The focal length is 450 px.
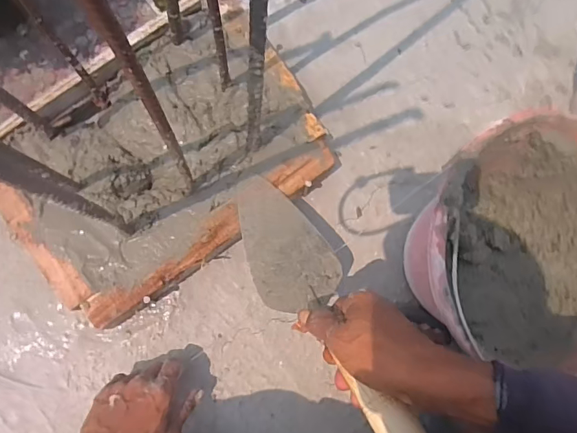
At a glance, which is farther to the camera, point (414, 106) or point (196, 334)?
point (414, 106)

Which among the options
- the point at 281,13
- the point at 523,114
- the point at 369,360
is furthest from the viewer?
the point at 281,13

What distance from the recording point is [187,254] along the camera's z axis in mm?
488

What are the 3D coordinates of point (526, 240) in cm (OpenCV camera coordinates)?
(27.7, 3.0, 54.3)

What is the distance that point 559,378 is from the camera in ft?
0.958

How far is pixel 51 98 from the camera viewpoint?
1.671ft

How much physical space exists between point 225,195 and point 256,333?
0.174m

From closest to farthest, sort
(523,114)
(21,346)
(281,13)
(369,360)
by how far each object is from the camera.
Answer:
(369,360)
(523,114)
(21,346)
(281,13)

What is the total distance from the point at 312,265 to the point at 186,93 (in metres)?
0.242

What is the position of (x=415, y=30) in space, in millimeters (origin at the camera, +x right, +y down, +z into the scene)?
(165, -243, 629)

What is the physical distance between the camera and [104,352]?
1.710 ft

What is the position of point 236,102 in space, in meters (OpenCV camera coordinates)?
(-0.060, -0.128, 0.521)

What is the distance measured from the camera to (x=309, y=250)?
1.570 feet

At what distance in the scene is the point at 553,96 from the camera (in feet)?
2.089

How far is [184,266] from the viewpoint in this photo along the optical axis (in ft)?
1.595

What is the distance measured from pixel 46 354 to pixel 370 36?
1.889 feet

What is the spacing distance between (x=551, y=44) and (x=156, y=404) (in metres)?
0.675

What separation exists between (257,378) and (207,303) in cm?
11.1

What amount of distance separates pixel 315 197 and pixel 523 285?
26.1 centimetres

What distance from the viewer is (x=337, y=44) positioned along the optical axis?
616 mm

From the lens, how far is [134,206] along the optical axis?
49.3cm

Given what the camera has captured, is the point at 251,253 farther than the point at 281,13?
No

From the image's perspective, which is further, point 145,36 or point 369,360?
point 145,36
